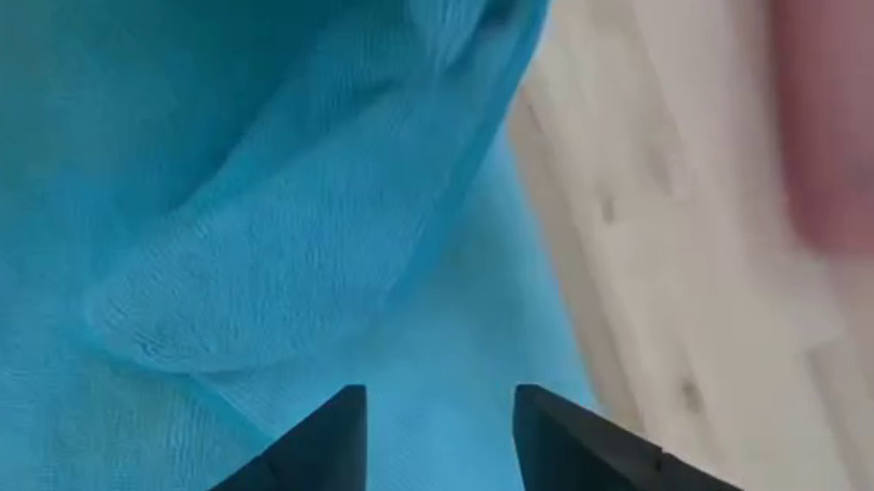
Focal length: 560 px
I can touch the light blue towel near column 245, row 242 with my fingertips by moving 5 cm left, 1 cm up and 7 cm forward.
